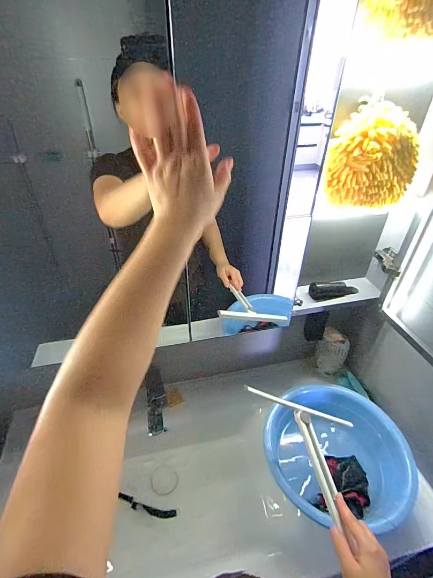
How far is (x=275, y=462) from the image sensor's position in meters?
0.665

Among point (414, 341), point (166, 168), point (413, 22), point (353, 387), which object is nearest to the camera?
point (166, 168)

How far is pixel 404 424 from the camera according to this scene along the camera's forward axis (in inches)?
30.02

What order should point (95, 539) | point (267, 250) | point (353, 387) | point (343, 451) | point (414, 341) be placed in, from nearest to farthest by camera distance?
point (95, 539)
point (414, 341)
point (343, 451)
point (353, 387)
point (267, 250)

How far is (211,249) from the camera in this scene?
1.148 meters

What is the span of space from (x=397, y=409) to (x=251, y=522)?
48.8 cm

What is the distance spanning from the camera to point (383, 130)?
499mm

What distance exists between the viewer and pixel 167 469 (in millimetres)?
847

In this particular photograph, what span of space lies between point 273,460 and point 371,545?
238 millimetres

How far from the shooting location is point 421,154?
0.578 metres

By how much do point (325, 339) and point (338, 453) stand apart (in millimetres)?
293

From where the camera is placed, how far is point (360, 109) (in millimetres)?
512

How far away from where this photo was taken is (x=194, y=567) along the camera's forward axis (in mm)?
749

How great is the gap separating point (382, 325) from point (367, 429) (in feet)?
0.857

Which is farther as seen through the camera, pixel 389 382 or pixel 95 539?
pixel 389 382

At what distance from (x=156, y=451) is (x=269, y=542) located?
37.0cm

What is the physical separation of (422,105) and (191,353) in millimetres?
815

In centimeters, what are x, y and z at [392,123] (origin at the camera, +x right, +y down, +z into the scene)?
(29.9, -28.3, 50.8)

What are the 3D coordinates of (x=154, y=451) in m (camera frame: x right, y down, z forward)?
(-0.178, 0.468, 0.857)

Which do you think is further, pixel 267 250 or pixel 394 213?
pixel 267 250

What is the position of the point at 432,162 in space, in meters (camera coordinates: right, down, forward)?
(0.400, -0.235, 0.552)

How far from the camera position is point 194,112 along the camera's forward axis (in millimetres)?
358

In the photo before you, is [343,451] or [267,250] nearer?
[343,451]
